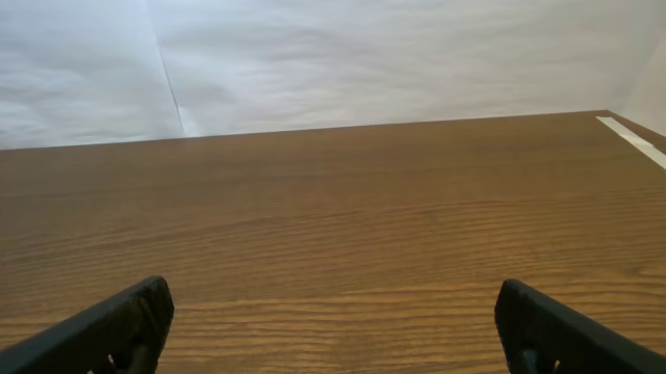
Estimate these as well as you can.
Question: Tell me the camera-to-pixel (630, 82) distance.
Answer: 62.7 cm

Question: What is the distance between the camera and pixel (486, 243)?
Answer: 35.8 cm

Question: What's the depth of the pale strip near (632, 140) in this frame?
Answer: 54.0 cm

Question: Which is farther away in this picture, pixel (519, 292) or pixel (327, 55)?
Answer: pixel (327, 55)

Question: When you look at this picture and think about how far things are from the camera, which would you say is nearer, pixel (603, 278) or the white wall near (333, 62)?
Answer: pixel (603, 278)

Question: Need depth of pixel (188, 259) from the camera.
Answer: 35.9 cm

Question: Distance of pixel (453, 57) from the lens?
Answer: 57.7 cm

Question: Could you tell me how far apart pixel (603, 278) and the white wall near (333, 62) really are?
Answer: 46.4 cm

